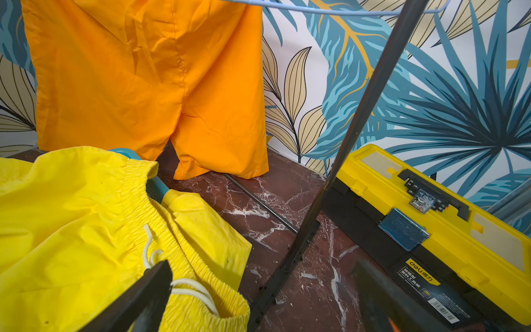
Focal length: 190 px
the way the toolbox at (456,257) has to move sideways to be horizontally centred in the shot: left.
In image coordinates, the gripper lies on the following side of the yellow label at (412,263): left.
